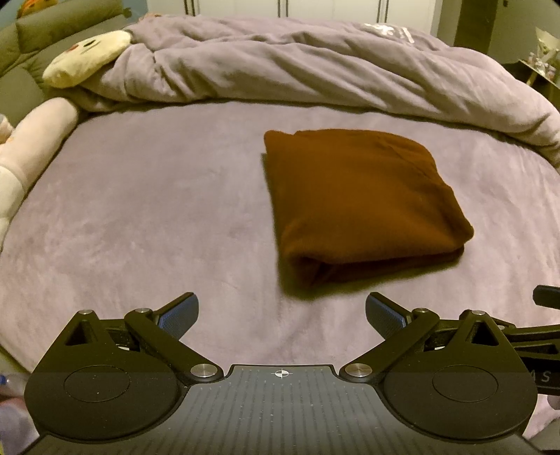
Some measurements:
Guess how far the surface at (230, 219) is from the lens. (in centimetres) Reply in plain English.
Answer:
From where the picture was taken, the surface at (230, 219) is about 32 cm away.
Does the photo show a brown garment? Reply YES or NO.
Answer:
YES
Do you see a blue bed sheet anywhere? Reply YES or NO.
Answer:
NO
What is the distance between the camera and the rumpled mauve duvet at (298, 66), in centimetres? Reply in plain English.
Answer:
The rumpled mauve duvet at (298, 66) sits 47 cm from the camera.
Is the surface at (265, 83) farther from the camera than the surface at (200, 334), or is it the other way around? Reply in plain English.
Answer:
Given the surface at (265, 83) and the surface at (200, 334), the farther one from the lens is the surface at (265, 83).
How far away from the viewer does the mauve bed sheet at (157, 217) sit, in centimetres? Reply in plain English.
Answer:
The mauve bed sheet at (157, 217) lies at roughly 33 cm from the camera.
